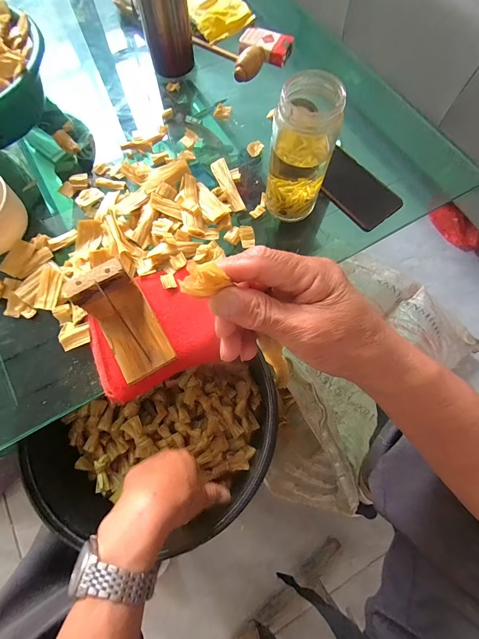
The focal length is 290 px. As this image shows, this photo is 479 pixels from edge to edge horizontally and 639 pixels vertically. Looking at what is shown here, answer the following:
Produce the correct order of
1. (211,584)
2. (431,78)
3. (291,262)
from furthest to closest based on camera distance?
(431,78)
(211,584)
(291,262)

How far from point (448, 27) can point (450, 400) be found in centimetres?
83.7

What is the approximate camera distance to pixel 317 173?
356mm

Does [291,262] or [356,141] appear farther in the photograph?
[356,141]

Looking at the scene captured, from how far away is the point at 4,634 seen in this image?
0.844 ft

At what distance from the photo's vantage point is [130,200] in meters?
0.406

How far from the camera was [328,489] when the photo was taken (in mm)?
606

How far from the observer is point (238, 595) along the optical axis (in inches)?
24.00

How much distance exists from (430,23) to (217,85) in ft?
1.580

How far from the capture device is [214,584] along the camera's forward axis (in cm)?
60.8

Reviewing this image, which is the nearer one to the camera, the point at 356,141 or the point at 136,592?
the point at 136,592

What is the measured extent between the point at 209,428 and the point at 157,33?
616mm

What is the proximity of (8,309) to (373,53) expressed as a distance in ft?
3.402

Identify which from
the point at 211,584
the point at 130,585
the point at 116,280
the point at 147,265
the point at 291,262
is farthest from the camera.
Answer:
the point at 211,584

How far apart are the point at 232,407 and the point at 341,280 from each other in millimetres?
335

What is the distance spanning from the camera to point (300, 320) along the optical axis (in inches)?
6.87

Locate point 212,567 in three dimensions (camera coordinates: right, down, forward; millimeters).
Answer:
(-56, 518, 612)

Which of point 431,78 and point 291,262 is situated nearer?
point 291,262

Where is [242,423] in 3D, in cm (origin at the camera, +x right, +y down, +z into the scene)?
(0.5, 16.2, 45.5)

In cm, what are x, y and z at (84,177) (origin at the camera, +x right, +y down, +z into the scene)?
(-22.6, -20.7, 42.7)

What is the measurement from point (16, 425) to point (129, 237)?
0.257 metres

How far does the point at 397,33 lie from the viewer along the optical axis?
2.324ft

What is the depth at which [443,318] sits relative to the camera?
0.759 metres
